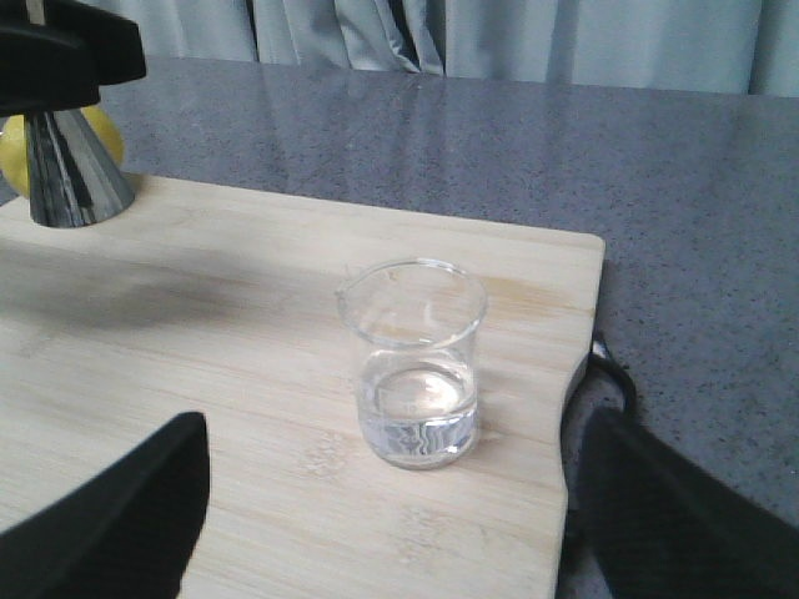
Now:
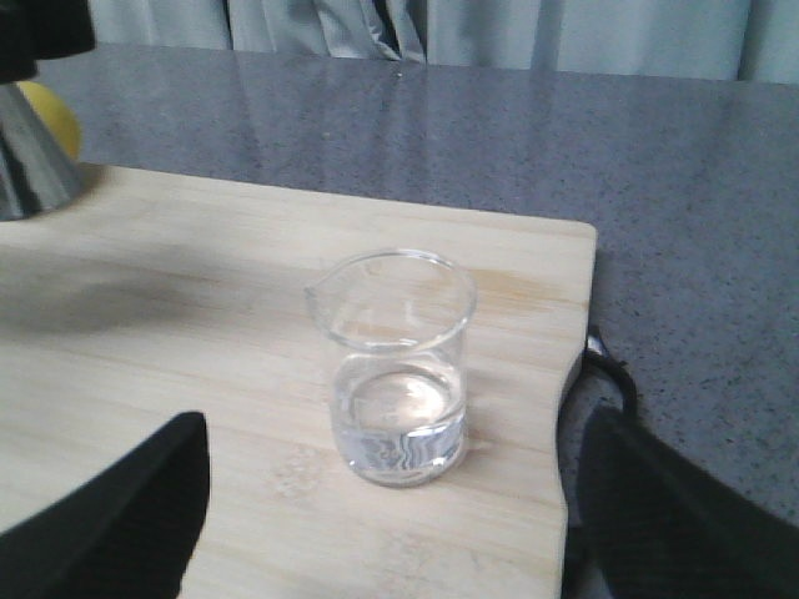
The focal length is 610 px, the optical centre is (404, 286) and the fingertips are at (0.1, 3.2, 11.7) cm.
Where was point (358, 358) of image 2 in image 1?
[382, 355]
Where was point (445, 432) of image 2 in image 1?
[458, 423]
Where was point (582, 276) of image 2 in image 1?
[589, 285]
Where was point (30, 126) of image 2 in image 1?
[90, 145]
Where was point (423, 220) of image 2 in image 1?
[441, 230]
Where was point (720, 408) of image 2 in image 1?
[716, 410]
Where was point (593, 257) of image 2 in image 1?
[600, 268]
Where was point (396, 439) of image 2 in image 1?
[415, 428]
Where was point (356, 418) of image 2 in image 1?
[380, 407]
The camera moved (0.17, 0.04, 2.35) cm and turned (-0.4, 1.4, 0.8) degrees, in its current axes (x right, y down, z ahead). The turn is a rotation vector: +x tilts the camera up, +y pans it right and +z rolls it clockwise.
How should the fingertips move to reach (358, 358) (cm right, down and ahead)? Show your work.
In image 1: (382, 355)
Lens distortion: small
Corrected for the turn = (382, 355) rotated by (0.4, -1.4, -0.8) degrees = (368, 351)
Disparity in x = 368 - 358 = 10 px
Pixels from centre = 368 - 404 = -36 px
Depth = (focal length × move right - pixels from centre × move ahead) / disparity = (610 × 0.17 - (-36) × 2.35) / 10 = (103.7 - (-84.6)) / 10 = 188.3 / 10 = 18.8 cm
Right of the camera = (x - centre x) × depth / focal length = (358 - 404) × 18.8 / 610 = -1.4 cm
Down from the camera = (y - centre y) × depth / focal length = (358 - 286) × 18.8 / 610 = 2.2 cm
Offset = (right, down, depth) - fingertips = (-1.4, 2.2, 18.8) - (0.1, 3.2, 11.7) = (-1.5, -1.0, 7.1) cm
Between the fingers? no
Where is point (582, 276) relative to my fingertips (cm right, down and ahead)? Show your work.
In image 1: (589, 285)
Lens distortion: small
Corrected for the turn = (589, 285) rotated by (0.4, -1.4, -0.8) degrees = (573, 278)
Disparity in x = 573 - 582 = -9 px, too small to triangulate
Depth by eye ≈ 28.1 cm
Right of the camera = (x - centre x) × depth / focal length = (582 - 404) × 28.1 / 610 = 8.2 cm
Down from the camera = (y - centre y) × depth / focal length = (276 - 286) × 28.1 / 610 = -0.5 cm
Offset = (right, down, depth) - fingertips = (8.2, -0.5, 28.1) - (0.1, 3.2, 11.7) = (8.1, -3.7, 16.4) cm
Between the fingers? no
